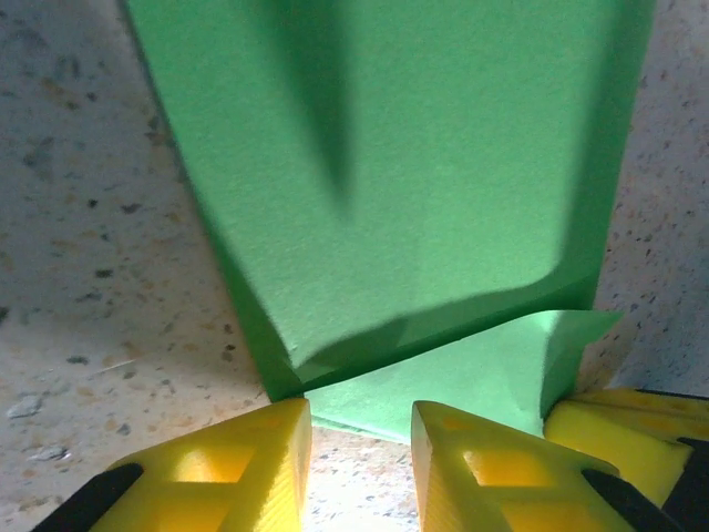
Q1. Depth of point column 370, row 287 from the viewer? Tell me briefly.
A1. Around 9.0 centimeters.

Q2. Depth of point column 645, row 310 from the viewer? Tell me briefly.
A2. Around 14.9 centimeters.

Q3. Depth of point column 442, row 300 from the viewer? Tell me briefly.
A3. Around 10.1 centimeters.

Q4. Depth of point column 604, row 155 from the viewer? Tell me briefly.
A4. Around 10.7 centimeters.

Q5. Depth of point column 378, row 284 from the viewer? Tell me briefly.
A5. Around 9.1 centimeters.

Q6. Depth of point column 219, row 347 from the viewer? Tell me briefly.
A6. Around 8.0 centimeters.

